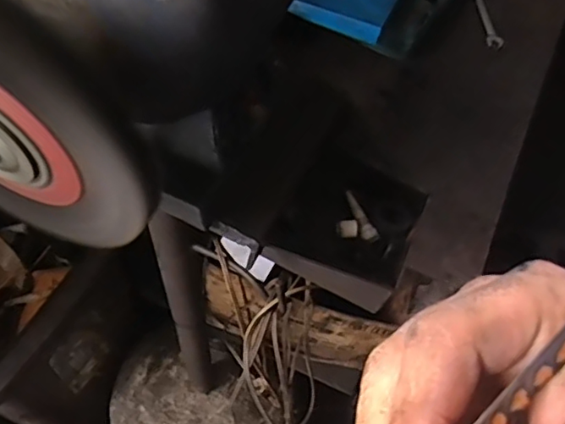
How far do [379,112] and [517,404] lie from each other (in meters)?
0.665

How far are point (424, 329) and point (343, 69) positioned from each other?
2.263 ft

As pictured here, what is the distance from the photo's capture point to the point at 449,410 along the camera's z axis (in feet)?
0.450

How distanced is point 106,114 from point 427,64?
728 mm

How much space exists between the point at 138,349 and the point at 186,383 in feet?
0.691

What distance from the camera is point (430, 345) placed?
0.144 metres

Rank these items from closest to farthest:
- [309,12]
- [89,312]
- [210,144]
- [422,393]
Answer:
[422,393] < [210,144] < [309,12] < [89,312]

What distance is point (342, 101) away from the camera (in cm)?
44.0

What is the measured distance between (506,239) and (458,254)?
3.746 feet

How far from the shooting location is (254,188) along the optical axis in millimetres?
384

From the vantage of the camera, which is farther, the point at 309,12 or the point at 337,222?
the point at 309,12

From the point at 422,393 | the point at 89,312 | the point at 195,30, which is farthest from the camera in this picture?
the point at 89,312

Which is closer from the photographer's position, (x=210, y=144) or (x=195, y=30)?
(x=195, y=30)

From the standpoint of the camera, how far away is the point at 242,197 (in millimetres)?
373

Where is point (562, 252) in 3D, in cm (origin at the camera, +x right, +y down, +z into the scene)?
(83.4, 12.2, 167.3)

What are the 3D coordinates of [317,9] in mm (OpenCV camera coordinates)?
(49, -280, 798)

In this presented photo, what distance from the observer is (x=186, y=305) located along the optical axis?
713 millimetres

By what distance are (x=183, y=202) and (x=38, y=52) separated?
173mm

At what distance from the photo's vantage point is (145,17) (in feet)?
0.794

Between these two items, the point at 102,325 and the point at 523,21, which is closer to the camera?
the point at 523,21

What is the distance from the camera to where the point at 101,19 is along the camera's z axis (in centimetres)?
24.4

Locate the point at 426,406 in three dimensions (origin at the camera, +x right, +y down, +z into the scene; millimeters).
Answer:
(35, 48, 137)

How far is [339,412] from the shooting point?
3.735 feet
